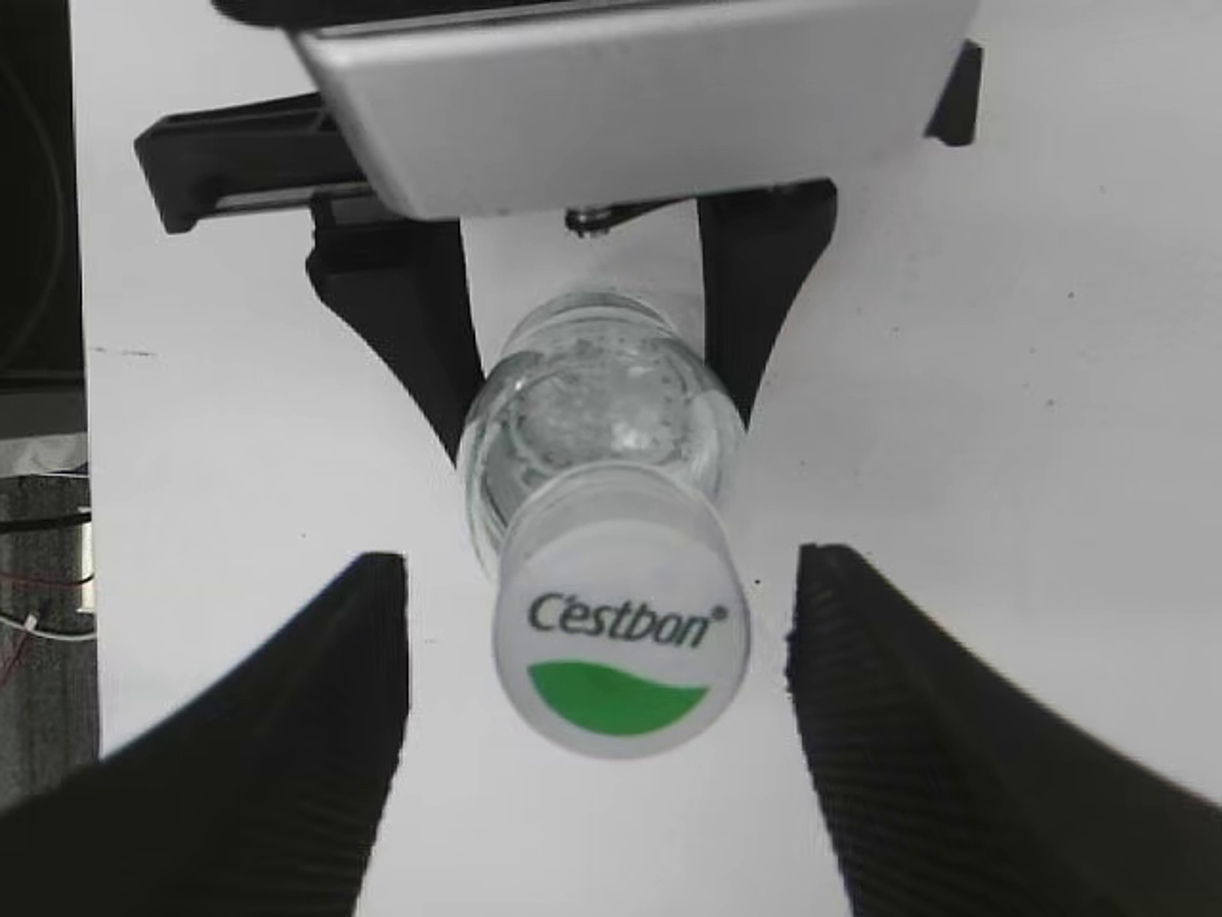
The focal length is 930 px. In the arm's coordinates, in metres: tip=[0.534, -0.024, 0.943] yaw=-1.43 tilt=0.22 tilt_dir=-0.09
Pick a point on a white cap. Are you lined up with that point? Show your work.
White cap: pixel (617, 640)
Spot straight below the gripper: (607, 620)
Gap right in the image ≈ 0.000 m
Gap up in the image ≈ 0.001 m
Image right, in the arm's axes = (cos(yaw), sin(yaw)) = (cos(-1.43), sin(-1.43)) = (0.140, -0.990)
Image up, in the arm's axes = (-sin(yaw), cos(yaw)) = (0.990, 0.140)
Move = gap right * image right + gap up * image up = 0.000 * (0.140, -0.990) + 0.001 * (0.990, 0.140) = (0.001, 0.000) m
New position = tip + move = (0.534, -0.024) + (0.001, 0.000) = (0.535, -0.024) m
Length of the move = sqrt(0.001^2 + 0.000^2) = 0.001 m
Lined up (within 0.02 m)? 0.001 < 0.02, so yes
